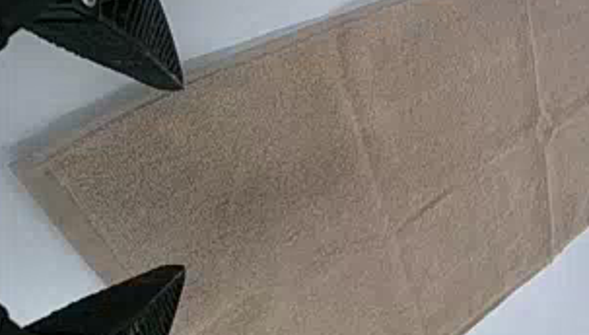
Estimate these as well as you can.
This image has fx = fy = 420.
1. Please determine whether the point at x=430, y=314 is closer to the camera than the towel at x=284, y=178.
Nope.
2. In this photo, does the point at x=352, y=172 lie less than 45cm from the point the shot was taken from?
Yep.
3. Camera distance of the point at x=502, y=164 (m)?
It's roughly 0.386m from the lens.
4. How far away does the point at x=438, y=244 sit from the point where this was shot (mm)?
About 373mm from the camera.
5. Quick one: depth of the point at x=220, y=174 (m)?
Looks like 0.275m.
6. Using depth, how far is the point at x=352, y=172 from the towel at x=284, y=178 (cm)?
Around 5.5cm.
